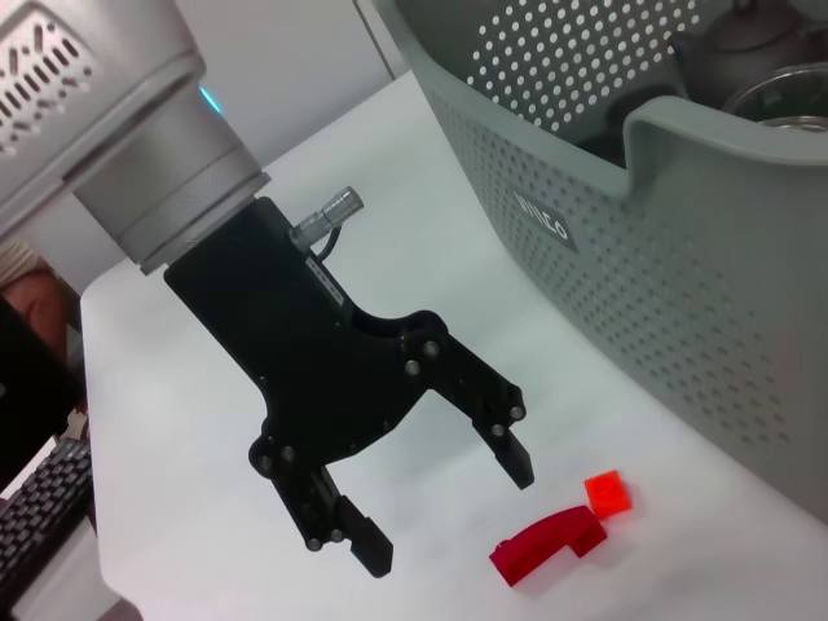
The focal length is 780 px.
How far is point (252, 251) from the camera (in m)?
0.26
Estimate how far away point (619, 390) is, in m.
0.38
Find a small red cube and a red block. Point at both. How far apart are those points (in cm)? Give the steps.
Small red cube: at (607, 493), depth ≈ 34.1 cm
Red block: at (547, 545), depth ≈ 33.8 cm
Gap across the image ≈ 3.4 cm
Depth gap = 34.1 − 33.8 = 0.3 cm
Straight-line distance = √(gap across the image² + depth gap²) = √(3.4² + 0.3²) = 3.4 cm
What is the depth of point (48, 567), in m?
0.80
